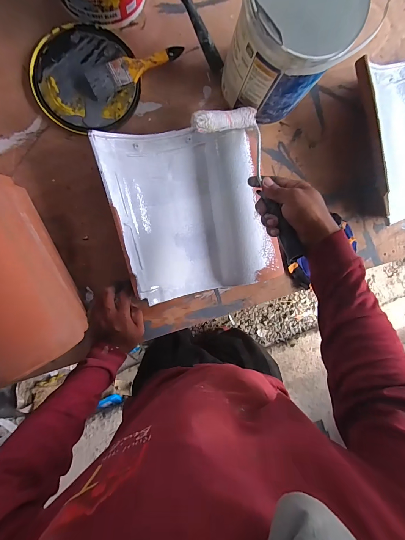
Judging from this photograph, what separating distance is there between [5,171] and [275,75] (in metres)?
0.506

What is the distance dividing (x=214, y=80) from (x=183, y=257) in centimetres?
36.0

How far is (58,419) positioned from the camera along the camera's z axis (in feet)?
1.255

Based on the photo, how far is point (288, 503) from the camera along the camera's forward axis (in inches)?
5.74

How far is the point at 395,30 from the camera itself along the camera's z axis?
23.06 inches

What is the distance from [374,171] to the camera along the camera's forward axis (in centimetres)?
54.3

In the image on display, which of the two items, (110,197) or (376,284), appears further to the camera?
(376,284)

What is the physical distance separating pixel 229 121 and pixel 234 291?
323 millimetres

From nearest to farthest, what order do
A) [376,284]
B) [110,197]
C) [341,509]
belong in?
[341,509] → [110,197] → [376,284]

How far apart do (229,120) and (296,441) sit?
0.474 meters

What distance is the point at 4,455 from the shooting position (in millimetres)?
320

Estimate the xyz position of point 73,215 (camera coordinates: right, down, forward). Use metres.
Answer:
(-0.254, -0.108, 0.529)

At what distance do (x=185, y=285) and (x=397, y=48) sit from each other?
692 millimetres

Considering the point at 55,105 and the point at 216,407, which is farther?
the point at 55,105

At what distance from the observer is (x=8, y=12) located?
495mm

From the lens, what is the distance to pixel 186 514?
16.1cm

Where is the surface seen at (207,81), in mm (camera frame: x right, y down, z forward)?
(10, -382, 544)

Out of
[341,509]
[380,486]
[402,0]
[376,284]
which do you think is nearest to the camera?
[341,509]

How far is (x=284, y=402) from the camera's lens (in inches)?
15.42

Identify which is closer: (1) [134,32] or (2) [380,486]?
(2) [380,486]

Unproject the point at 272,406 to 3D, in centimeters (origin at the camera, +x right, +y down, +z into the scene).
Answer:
(9.7, 18.8, 37.0)

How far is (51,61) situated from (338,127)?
0.576 metres

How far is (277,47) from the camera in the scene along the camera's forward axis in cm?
36.0
